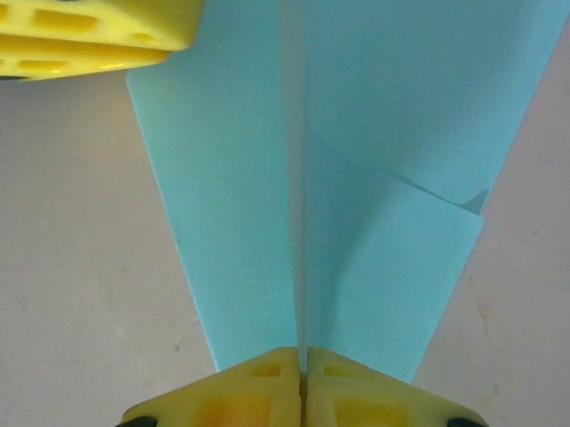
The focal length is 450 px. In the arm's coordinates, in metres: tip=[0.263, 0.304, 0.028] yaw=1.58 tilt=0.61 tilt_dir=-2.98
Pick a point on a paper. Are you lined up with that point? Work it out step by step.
Paper: at (391, 82)
Spot straight below the gripper: (309, 354)
Error right in the image ≈ 0.021 m
Error up in the image ≈ 0.067 m
Image right, in the arm's axes = (cos(yaw), sin(yaw)) = (cos(1.58), sin(1.58)) = (-0.009, 1.000)
Image up, in the arm's axes = (-sin(yaw), cos(yaw)) = (-1.000, -0.009)
Move = error right * image right + error up * image up = 0.021 * (-0.009, 1.000) + 0.067 * (-1.000, -0.009) = (-0.067, 0.020) m
New position = tip + move = (0.263, 0.304) + (-0.067, 0.020) = (0.196, 0.324) m
Distance to move = sqrt((-0.067)^2 + 0.020^2) = 0.070 m
Lined up (within 0.02 m)? 0.070 >= 0.02, so no
